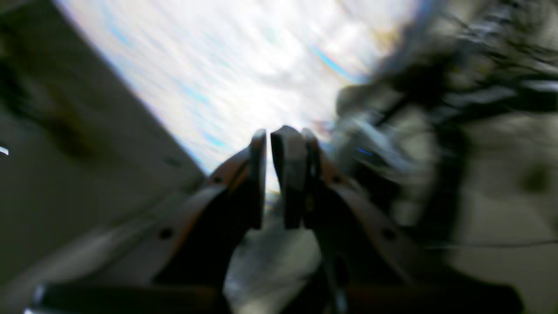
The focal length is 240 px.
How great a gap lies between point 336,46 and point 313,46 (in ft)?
0.08

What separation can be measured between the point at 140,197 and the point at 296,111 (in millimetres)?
1971

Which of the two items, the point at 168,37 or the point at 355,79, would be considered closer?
the point at 355,79

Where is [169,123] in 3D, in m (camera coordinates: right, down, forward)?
(-0.230, -0.073, 0.477)

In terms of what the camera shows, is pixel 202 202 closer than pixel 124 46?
Yes

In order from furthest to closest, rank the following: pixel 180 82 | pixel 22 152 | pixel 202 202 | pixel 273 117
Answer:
pixel 22 152
pixel 180 82
pixel 273 117
pixel 202 202

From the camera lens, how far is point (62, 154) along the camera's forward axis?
1.74 m

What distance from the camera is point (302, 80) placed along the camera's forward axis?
23.2cm

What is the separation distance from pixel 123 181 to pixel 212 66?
1930 millimetres

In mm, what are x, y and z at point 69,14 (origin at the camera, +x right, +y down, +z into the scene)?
(-472, -320, 511)

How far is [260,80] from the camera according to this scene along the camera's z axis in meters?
0.27

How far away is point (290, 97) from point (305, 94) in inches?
0.82

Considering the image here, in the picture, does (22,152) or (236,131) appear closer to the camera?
(236,131)

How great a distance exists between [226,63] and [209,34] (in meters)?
0.04

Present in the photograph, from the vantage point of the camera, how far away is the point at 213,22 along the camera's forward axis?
26.8cm

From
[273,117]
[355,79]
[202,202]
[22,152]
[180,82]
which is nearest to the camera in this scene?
[202,202]

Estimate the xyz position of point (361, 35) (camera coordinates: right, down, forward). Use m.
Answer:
(0.060, -0.094, 0.180)

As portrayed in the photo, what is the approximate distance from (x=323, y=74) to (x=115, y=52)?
1.524ft

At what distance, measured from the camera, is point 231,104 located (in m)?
0.32

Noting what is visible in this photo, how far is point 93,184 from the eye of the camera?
1.75 metres

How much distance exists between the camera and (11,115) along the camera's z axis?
1778mm

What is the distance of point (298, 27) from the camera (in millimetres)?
208

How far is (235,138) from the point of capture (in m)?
0.36
